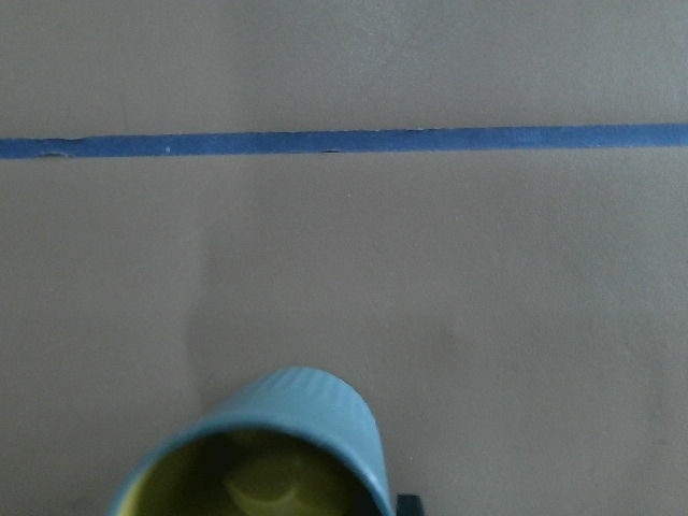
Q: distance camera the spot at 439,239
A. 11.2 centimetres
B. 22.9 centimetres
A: B
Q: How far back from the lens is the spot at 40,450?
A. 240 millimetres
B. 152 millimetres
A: A
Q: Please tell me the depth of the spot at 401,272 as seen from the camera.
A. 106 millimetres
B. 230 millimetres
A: B
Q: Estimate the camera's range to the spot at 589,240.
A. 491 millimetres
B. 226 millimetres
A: B
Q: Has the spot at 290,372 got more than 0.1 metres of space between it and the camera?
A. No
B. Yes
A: B
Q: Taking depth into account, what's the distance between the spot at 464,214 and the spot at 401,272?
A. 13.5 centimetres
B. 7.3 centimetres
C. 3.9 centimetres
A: C
